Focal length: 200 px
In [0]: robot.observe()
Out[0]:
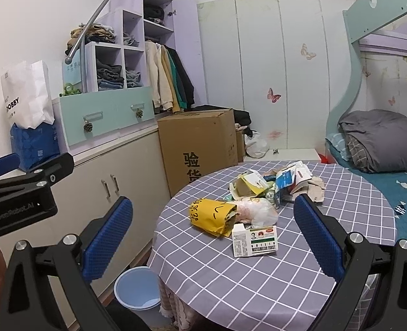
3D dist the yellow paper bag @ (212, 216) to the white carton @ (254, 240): 0.09 metres.
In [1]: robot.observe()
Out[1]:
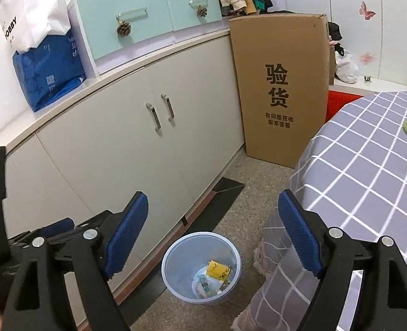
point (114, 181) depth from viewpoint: 0.59 metres.
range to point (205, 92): 0.81 metres.
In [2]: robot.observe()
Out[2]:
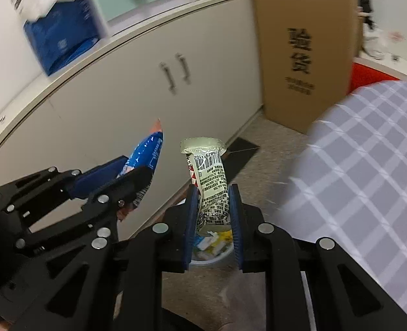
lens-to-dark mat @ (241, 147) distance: 1.09 metres.
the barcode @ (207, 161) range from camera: 0.13 metres.
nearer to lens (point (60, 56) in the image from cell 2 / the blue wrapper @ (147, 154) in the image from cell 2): The blue wrapper @ (147, 154) in the image from cell 2.
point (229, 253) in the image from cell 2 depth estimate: 0.55 metres.
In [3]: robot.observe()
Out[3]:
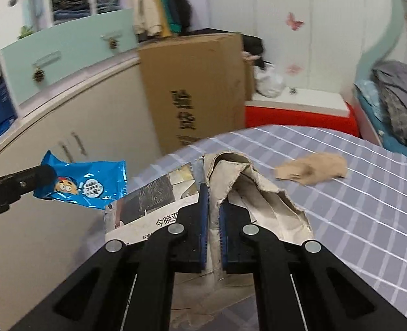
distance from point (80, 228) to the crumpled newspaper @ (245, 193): 0.91 metres.
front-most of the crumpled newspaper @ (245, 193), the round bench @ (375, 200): The crumpled newspaper.
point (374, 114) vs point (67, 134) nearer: Point (67, 134).
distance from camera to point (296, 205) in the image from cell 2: 0.14 metres.
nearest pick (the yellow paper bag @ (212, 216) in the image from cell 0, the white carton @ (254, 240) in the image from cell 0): The white carton.
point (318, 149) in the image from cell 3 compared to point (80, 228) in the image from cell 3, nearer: Point (318, 149) in the image from cell 3.
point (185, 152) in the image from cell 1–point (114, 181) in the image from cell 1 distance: 0.33 metres.
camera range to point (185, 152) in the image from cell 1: 0.83 metres.
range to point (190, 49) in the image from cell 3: 0.72 metres.
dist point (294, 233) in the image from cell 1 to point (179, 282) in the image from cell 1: 0.68 metres.
